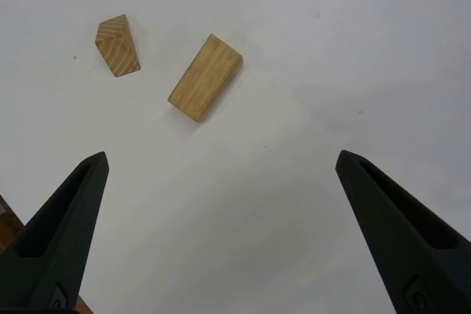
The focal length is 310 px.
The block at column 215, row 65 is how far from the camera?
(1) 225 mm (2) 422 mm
1
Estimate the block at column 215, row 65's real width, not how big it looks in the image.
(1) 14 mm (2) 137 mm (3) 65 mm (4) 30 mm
4
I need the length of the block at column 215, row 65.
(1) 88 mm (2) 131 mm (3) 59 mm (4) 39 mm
3
